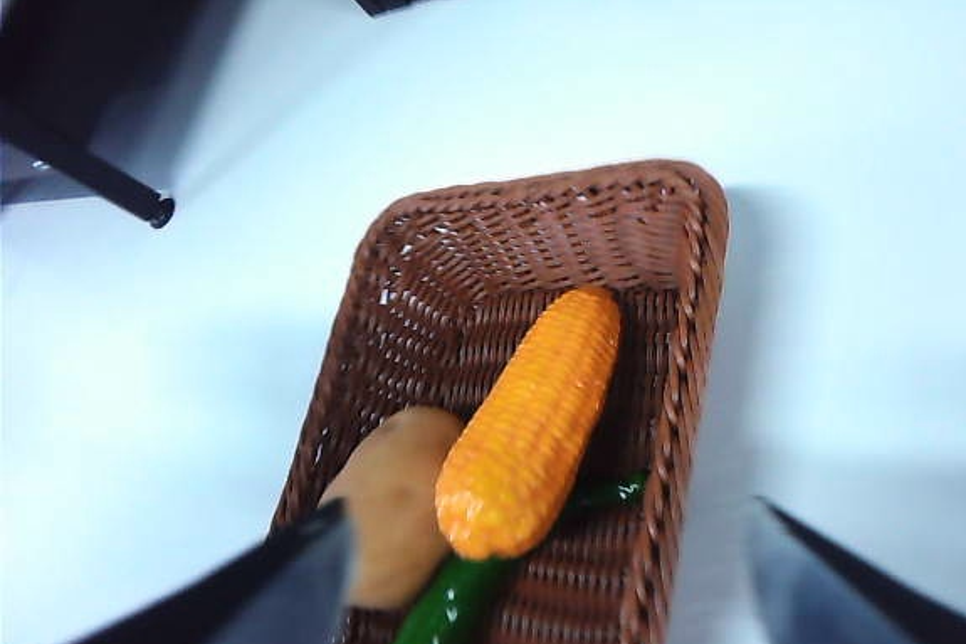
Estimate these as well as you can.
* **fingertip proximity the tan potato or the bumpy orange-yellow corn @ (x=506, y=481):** bumpy orange-yellow corn
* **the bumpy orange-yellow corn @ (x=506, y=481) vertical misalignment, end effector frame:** 67 mm down
